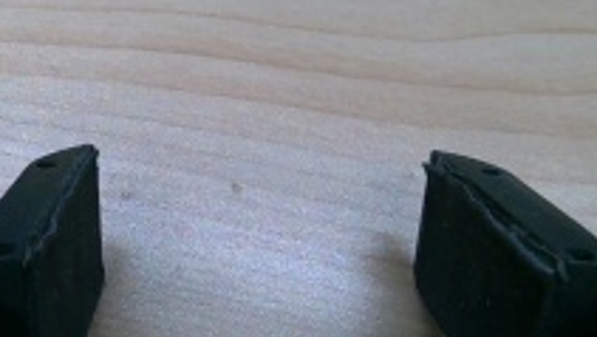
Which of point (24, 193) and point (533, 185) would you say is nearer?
point (24, 193)

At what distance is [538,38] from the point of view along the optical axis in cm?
14.4

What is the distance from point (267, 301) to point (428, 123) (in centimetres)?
5.0

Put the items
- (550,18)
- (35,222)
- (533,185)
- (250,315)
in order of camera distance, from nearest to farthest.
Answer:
1. (35,222)
2. (250,315)
3. (533,185)
4. (550,18)

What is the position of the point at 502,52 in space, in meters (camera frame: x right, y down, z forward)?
(0.043, -0.025, 0.141)

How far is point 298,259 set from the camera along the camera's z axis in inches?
4.33

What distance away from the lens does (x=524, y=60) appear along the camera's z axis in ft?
0.460

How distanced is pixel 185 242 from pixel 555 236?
0.198 ft

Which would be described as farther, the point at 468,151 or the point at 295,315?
the point at 468,151

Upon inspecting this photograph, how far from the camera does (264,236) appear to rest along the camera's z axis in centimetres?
11.1

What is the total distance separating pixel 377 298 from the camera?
10.8 centimetres

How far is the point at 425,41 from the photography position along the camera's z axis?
14.0 centimetres

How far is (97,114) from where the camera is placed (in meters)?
0.119

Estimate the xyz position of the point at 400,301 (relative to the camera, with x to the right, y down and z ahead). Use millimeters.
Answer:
(17, 23, 109)

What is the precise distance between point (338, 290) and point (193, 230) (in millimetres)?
27

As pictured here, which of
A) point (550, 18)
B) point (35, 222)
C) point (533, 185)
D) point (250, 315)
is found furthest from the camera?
point (550, 18)

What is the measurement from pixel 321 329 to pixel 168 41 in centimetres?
6.9

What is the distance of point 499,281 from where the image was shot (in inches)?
3.06

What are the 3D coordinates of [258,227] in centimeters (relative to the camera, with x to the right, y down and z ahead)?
(-0.7, 1.1, 11.2)

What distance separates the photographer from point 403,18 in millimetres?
142

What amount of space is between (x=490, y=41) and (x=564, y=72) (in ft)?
0.053

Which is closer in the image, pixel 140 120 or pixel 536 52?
pixel 140 120

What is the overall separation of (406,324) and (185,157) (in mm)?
50
